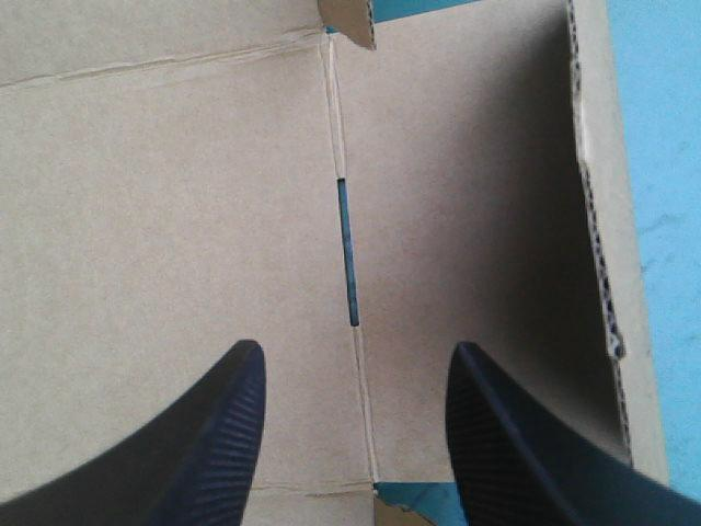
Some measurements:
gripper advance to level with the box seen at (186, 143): 13cm
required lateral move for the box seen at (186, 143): Left
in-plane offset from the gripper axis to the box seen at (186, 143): Left by 7cm, up by 3cm
